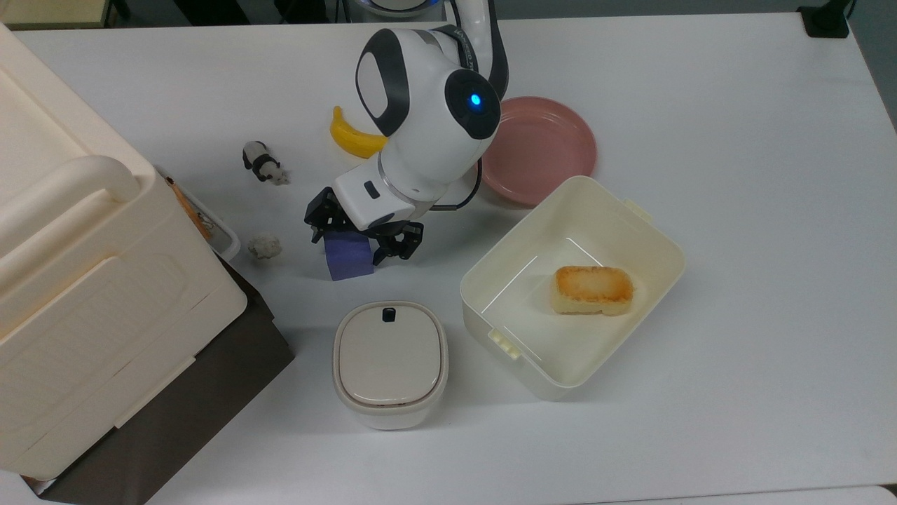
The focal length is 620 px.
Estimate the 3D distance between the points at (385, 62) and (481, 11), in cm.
14.4
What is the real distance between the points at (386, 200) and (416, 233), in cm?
13.9
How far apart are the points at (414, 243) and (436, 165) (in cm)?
21.0
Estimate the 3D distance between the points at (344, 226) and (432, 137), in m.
0.235
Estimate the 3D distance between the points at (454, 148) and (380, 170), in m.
0.111
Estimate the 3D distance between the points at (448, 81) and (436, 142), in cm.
5.8
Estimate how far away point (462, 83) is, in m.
0.604
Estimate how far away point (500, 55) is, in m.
0.706
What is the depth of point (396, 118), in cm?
64.2
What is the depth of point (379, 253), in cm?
87.6
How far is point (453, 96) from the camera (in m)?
0.595
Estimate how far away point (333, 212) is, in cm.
81.7
